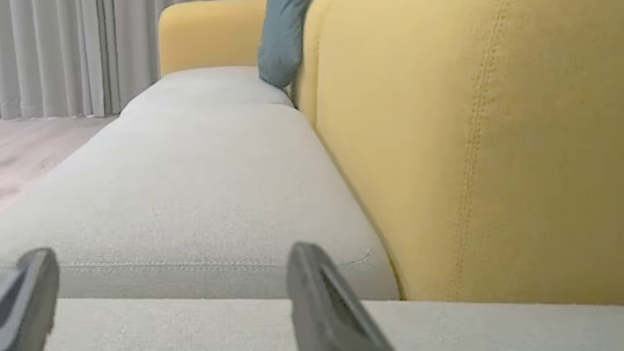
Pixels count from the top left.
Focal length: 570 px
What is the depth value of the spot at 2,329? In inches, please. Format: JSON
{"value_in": 3.1}
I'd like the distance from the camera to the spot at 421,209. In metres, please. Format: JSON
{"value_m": 0.672}
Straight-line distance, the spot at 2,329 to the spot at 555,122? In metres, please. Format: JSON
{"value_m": 0.566}
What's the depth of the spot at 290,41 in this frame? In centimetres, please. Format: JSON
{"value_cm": 186.0}
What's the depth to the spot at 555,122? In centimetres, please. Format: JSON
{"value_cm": 57.8}
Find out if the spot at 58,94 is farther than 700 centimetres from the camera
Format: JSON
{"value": false}
